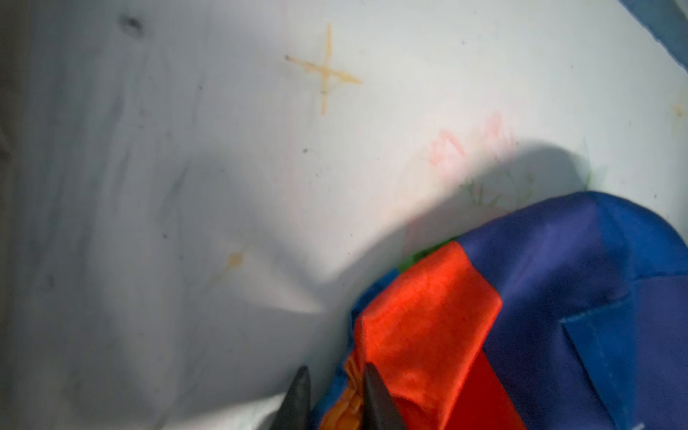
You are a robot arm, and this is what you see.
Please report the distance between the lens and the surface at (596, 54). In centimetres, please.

The depth is 16.6 centimetres.

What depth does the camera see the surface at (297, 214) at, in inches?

About 3.7 inches from the camera.

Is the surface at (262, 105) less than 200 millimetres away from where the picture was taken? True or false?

true

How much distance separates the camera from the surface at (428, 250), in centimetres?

I'd estimate 12.1 centimetres.

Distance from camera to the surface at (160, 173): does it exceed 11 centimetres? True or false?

false

